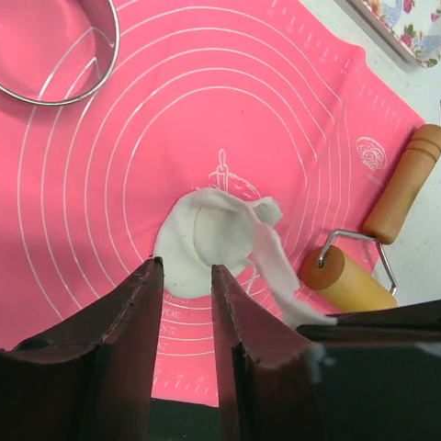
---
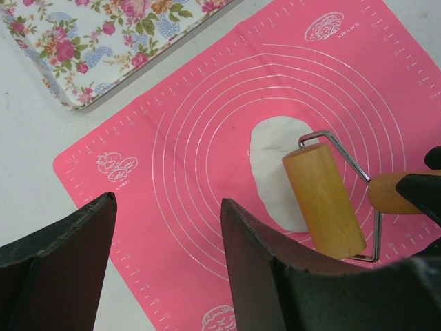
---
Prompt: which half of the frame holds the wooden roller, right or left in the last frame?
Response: right

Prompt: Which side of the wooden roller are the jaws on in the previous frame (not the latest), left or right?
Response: left

